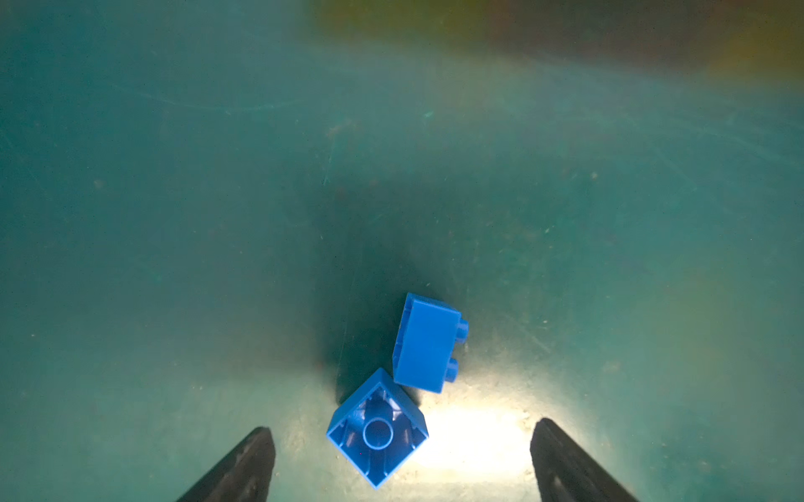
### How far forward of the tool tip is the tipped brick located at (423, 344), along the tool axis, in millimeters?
25 mm

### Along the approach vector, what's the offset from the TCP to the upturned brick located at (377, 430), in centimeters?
2.1 cm

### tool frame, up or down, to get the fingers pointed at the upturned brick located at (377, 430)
Down

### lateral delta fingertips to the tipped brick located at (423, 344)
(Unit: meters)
Right: 0.012 m

